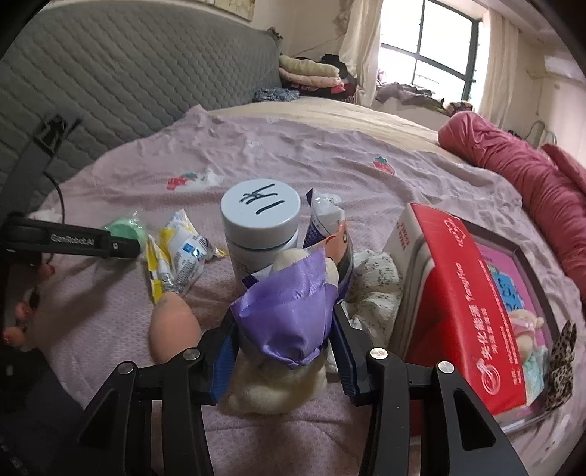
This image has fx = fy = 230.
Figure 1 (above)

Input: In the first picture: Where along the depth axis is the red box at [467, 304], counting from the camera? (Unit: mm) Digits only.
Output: 100
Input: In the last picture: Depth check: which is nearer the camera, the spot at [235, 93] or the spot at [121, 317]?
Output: spot at [121, 317]
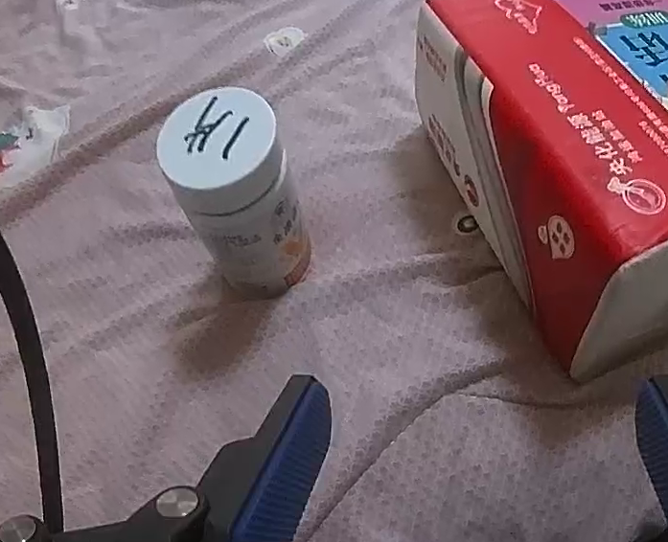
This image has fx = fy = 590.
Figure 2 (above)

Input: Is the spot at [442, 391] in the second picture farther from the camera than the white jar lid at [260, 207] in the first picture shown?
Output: yes
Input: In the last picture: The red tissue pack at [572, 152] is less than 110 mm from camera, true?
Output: no
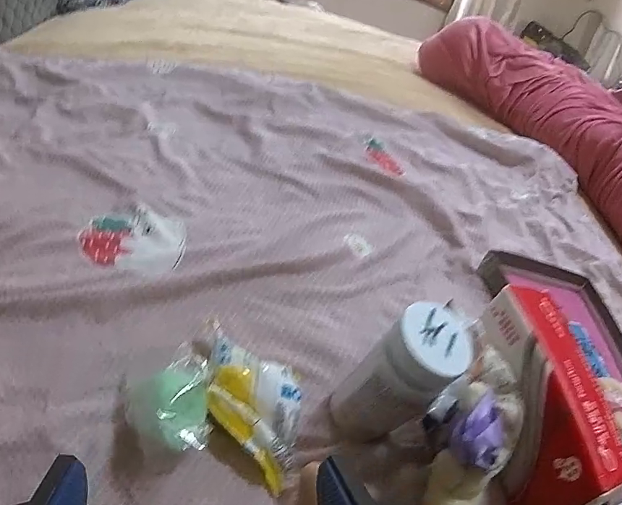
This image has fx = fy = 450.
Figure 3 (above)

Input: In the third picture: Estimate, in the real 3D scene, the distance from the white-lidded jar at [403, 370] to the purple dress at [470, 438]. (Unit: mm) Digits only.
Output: 55
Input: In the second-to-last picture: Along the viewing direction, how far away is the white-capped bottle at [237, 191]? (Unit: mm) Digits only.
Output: 216
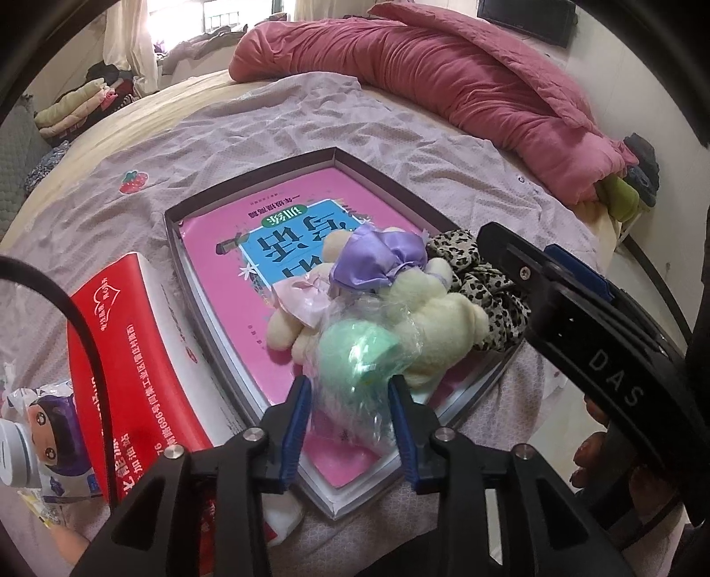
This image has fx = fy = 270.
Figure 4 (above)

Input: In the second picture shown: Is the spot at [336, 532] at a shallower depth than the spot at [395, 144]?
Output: yes
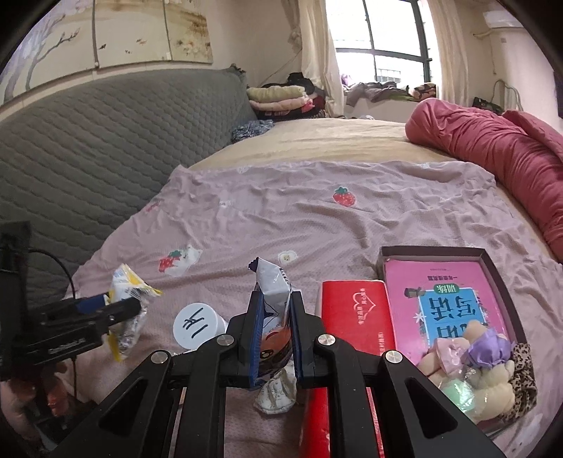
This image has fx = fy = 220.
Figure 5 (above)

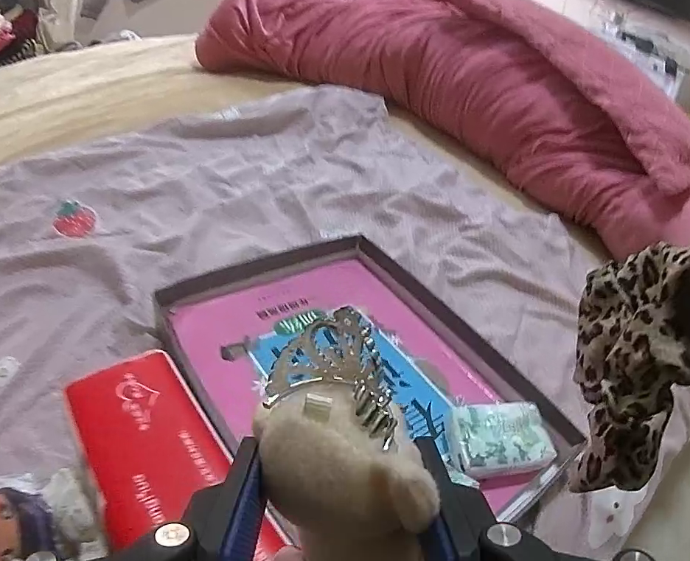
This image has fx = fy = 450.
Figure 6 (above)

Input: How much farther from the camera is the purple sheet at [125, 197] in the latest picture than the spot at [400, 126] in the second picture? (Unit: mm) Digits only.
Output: 182
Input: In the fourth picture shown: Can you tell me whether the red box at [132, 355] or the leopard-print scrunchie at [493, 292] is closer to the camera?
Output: red box
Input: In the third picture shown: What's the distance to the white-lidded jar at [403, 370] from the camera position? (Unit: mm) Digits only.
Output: 235
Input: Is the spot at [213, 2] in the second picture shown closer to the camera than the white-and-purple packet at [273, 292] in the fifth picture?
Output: no
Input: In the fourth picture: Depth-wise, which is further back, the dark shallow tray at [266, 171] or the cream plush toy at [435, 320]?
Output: dark shallow tray
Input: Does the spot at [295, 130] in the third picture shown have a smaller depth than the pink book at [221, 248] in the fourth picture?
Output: no
